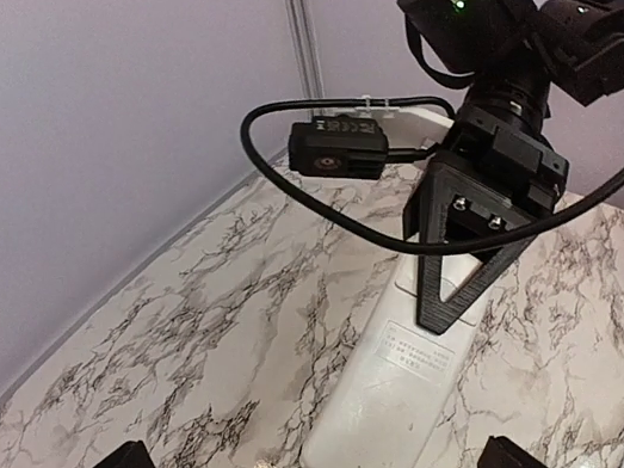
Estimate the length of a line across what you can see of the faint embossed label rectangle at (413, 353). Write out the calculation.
True span ≈ 1.7 cm
Edges: (406, 368), (422, 336)
Apparent span = √((422 − 406)² + (368 − 336)²) = 36 px
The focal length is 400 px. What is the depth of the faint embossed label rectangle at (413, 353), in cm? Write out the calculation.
Depth = focal length × true span / apparent span = 400 × 1.7 / 36 = 18.9 cm
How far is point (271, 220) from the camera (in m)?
0.659
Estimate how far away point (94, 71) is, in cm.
48.2
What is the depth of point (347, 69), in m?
0.782
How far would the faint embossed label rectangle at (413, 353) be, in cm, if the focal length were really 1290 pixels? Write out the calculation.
Depth = focal length × true span / apparent span = 1290 × 1.7 / 36 = 60.9 cm
